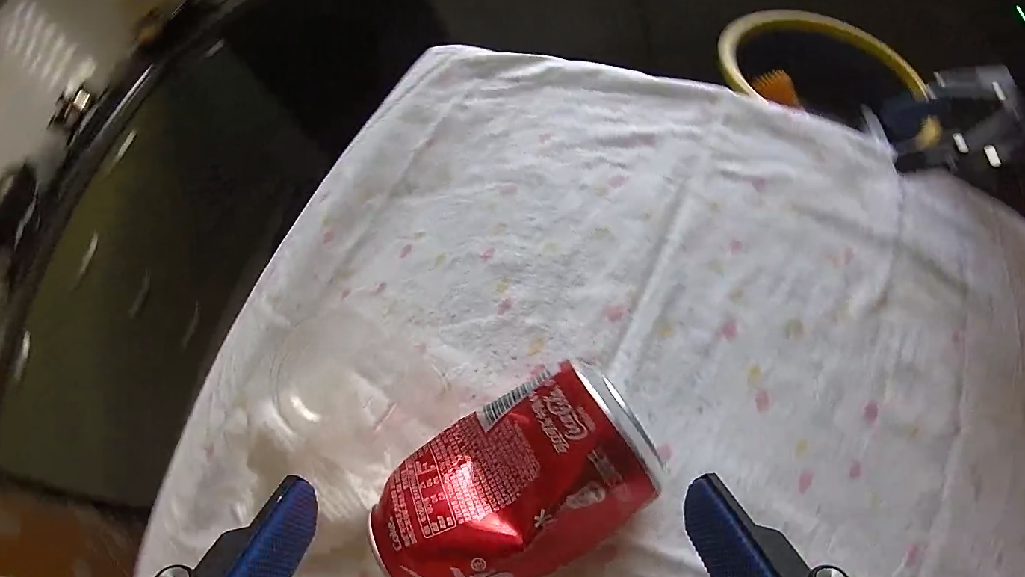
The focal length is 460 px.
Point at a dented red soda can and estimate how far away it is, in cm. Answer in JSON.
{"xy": [520, 492], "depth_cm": 15.6}
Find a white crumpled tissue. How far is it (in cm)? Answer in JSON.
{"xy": [289, 453], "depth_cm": 22.0}
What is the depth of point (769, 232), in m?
0.213
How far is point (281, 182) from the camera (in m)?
1.435
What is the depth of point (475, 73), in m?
0.326
